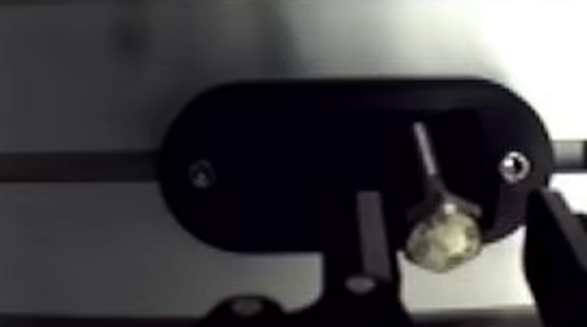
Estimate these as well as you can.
What's the 3D distance point 553,141 to point 308,265?
It comes to 7.6 cm.
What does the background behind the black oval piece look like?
It is a smooth, pale grey surface with a darker band running across it.
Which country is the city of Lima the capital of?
Lima is the capital of Peru.
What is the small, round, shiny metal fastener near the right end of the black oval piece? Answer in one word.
Screw
Quick check: how far is the black oval holder at 265,163 from point 477,53?
approx 6.3 cm
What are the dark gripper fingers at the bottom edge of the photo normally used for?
They are used to grasp and hold objects.
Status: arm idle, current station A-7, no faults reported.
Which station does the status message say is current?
The current station is A-7.
